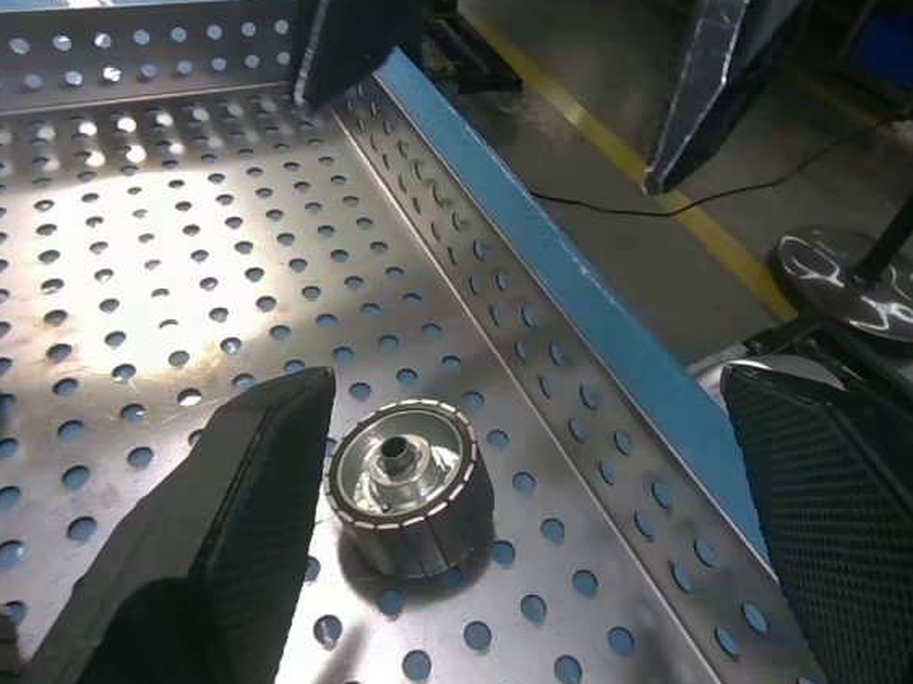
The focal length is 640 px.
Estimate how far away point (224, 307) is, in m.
0.205
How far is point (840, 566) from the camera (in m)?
0.072
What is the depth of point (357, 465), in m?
0.151
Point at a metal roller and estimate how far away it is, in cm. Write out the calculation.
Position in the image: (407, 488)
Endpoints: (380, 408), (438, 573)
Span in the image = √((438 - 380)² + (573 - 408)²) = 175 px
True span ≈ 4.2 cm
Distance = focal length × true span / span in the image = 640 × 4.2 / 175 = 15.4 cm
